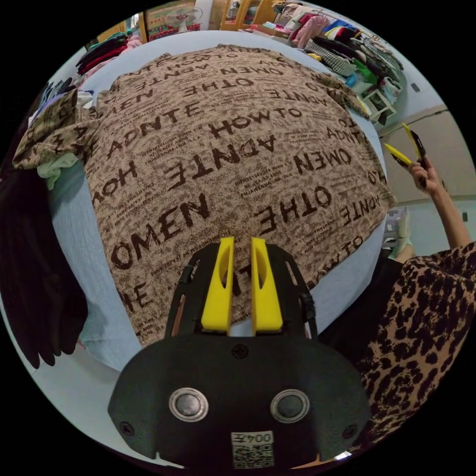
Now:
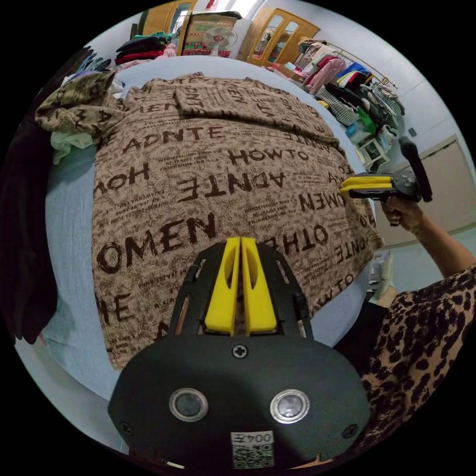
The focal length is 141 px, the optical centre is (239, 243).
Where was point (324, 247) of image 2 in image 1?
[327, 210]
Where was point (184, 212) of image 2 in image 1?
[176, 199]
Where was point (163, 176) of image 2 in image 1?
[149, 169]
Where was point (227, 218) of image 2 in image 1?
[218, 195]
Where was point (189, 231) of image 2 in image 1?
[184, 216]
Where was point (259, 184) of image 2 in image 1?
[247, 153]
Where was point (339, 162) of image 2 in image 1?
[340, 115]
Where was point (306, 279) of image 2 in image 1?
[308, 246]
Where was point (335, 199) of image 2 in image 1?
[337, 156]
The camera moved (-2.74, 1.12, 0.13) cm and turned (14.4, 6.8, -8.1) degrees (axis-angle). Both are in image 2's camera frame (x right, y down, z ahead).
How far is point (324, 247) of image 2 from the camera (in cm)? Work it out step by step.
In image 1: (327, 210)
Lens distortion: too large to triangulate
Estimated depth ≈ 22.5 cm
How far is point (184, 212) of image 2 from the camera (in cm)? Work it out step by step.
In image 1: (176, 199)
Lens distortion: too large to triangulate
Estimated depth ≈ 16.7 cm
